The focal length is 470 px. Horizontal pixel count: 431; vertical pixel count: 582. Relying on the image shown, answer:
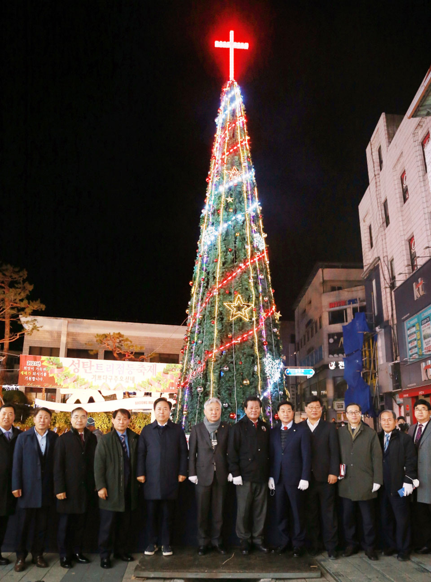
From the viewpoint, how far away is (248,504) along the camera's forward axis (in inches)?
209

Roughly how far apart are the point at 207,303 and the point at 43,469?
412 cm

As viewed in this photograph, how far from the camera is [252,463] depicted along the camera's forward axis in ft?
17.6

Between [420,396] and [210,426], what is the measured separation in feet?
48.6

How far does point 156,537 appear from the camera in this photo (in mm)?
5293

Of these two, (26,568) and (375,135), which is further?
(375,135)

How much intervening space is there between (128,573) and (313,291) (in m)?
41.9

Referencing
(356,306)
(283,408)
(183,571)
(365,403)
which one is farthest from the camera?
(356,306)

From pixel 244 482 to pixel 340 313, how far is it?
3728 cm

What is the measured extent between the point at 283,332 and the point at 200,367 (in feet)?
175

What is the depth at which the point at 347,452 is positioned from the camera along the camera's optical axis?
5.46 metres

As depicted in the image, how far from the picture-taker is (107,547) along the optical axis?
504 cm

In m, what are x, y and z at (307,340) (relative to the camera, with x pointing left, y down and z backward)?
(-9.73, 5.21, -49.34)

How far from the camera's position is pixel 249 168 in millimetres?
9203

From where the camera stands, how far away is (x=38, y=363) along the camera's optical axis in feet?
64.4

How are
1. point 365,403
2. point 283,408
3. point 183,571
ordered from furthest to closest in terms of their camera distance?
1. point 365,403
2. point 283,408
3. point 183,571

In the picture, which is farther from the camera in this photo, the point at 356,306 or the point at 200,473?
the point at 356,306

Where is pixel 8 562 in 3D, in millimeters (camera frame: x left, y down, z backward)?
(2241, 2945, -5035)

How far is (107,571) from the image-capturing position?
15.8 ft

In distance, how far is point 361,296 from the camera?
39.9 metres

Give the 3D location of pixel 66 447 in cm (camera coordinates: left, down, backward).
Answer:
(168, 176, -525)

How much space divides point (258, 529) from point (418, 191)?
17.2m

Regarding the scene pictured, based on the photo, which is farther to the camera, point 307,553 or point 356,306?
point 356,306
